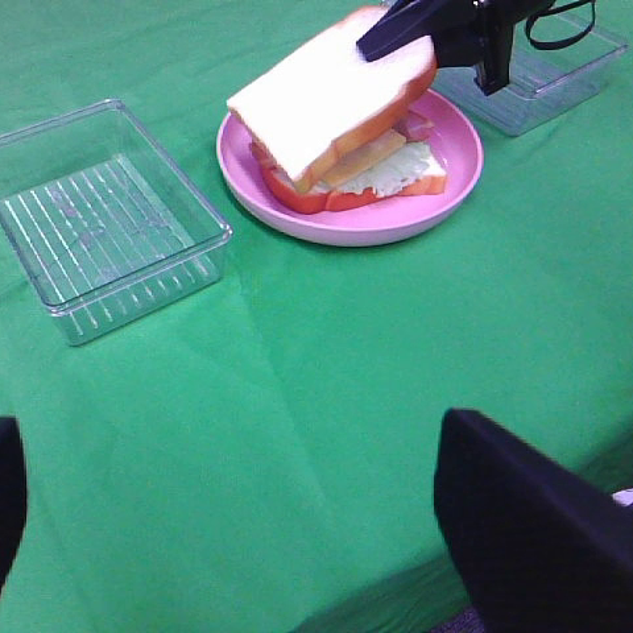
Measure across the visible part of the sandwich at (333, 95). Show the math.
True size ≈ 13.0 cm
Edges: (322, 32), (353, 207)
Apparent size = √((353 - 322)² + (207 - 32)²) = 178 px
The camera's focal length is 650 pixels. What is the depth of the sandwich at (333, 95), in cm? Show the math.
Depth = focal length · true size / apparent size = 650 · 13.0 / 178 = 47.5 cm
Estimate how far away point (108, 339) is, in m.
0.44
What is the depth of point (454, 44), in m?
0.46
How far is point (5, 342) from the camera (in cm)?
44.4
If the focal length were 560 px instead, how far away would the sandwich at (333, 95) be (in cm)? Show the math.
Depth = focal length · true size / apparent size = 560 · 13.0 / 178 = 40.9 cm
